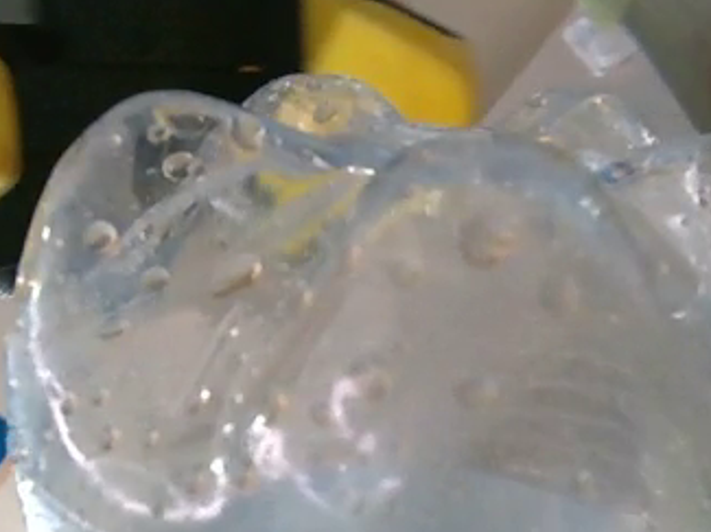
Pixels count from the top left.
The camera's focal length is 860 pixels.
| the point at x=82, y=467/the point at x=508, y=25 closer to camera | the point at x=82, y=467 |
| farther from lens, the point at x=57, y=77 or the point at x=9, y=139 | the point at x=57, y=77 |
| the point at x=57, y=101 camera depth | 202mm |
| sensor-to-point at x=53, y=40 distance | 205mm |
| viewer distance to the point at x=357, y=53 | 206mm |
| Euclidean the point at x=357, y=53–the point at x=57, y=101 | 69mm |
